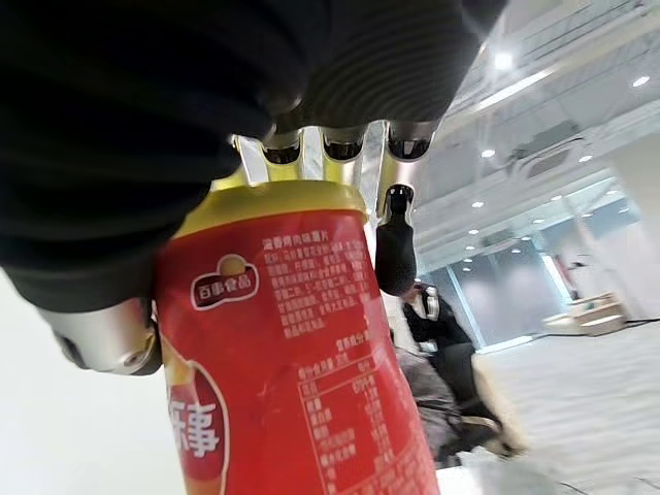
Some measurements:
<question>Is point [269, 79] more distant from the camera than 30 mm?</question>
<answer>Yes.</answer>
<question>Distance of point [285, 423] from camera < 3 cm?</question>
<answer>No.</answer>
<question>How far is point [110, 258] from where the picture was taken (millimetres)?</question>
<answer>~64 mm.</answer>
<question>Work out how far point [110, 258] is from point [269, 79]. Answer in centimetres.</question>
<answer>~4.5 cm.</answer>
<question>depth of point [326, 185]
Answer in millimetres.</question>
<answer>~106 mm.</answer>
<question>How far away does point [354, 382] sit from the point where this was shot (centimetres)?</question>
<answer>~9.4 cm.</answer>
